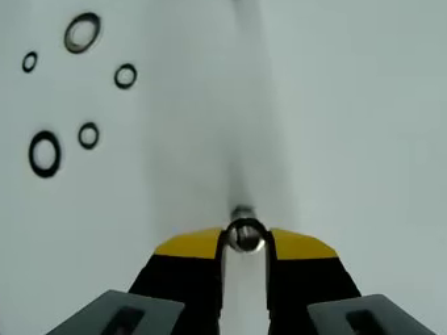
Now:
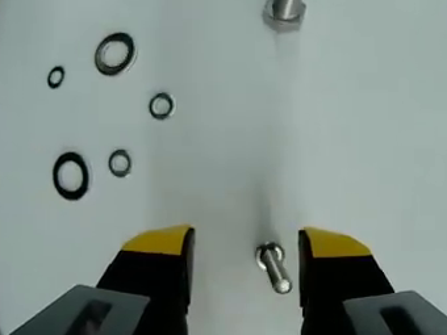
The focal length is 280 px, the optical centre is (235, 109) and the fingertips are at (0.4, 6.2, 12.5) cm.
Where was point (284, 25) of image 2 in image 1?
out of view
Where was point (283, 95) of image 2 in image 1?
[246, 57]
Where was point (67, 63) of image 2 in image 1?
[39, 47]
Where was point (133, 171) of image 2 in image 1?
[101, 142]
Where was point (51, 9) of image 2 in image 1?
[25, 0]
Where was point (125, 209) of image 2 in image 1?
[97, 182]
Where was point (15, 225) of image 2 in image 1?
out of view
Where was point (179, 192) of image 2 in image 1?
[147, 160]
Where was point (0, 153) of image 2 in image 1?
out of view
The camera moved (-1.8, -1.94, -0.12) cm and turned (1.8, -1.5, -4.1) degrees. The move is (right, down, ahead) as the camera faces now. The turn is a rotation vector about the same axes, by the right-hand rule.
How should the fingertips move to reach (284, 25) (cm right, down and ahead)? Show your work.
Match in image 1: out of view, so can't triangulate
Estimated depth ≈ 19.2 cm
Right of the camera ≈ 3.5 cm
Down from the camera ≈ -6.0 cm
From the fingertips = (right, down, depth) - fingertips = (3.5, -6.0, 19.2) - (0.4, 6.2, 12.5) = (3.1, -12.2, 6.7) cm
Between the fingers? no
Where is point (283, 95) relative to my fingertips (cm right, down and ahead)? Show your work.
Match in image 1: (246, 57)
Lens distortion: small
With the camera's turn undone = (246, 57) rotated by (-1.8, 1.5, 4.1) degrees = (257, 67)
Disparity in y = 67 - 95 = -28 px
Pixels from centre = 67 - 109 = -42 px
Depth = (focal length * move down - pixels from centre * move ahead) / disparity = (280 * (-1.94) - (-42) * (-0.12)) / (-28) = (-543.2 - 5.04) / (-28) = -548.24 / (-28) = 19.6 cm
Right of the camera = (x - centre x) * depth / focal length = (283 - 235) * 19.6 / 280 = 3.4 cm
Down from the camera = (y - centre y) * depth / focal length = (95 - 109) * 19.6 / 280 = -1.0 cm
From the fingertips = (right, down, depth) - fingertips = (3.4, -1.0, 19.6) - (0.4, 6.2, 12.5) = (3.0, -7.2, 7.1) cm
Between the fingers? no
